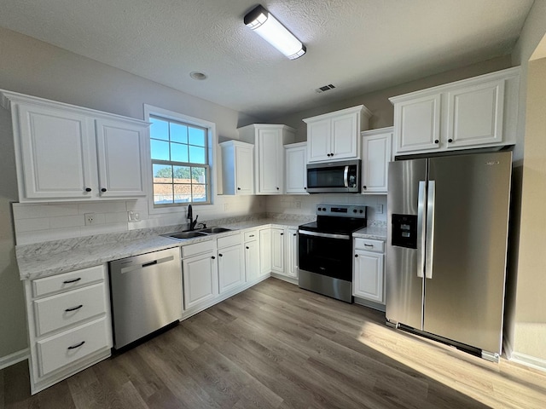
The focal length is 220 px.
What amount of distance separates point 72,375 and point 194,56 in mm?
2963

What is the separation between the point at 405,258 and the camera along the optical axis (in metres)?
2.20

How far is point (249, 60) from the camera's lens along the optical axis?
7.49 feet

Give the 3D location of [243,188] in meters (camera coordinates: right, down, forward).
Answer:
(-0.46, -0.25, 3.46)

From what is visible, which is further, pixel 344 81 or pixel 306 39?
pixel 344 81

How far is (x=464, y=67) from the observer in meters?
2.46

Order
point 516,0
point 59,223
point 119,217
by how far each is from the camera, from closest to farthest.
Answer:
point 516,0, point 59,223, point 119,217

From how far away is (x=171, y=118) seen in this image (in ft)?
9.68

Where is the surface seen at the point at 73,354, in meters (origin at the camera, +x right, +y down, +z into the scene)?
(-1.54, 1.16, 1.72)

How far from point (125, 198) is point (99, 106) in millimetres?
997

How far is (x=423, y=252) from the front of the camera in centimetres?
207

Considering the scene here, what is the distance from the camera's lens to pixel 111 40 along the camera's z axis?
1.96 metres

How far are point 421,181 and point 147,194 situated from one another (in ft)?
9.58

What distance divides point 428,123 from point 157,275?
3137 mm

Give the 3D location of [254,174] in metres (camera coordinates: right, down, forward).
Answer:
(-0.30, -0.49, 3.61)

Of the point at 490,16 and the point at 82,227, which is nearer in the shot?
the point at 490,16

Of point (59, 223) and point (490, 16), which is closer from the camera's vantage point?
point (490, 16)

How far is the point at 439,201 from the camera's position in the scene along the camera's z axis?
1.99 meters

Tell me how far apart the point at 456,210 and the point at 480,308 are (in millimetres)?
849

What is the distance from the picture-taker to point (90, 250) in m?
2.07

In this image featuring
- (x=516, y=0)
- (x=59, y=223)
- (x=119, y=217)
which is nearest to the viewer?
(x=516, y=0)

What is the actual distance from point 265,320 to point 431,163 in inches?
90.5

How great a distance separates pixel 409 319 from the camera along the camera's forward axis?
222 centimetres
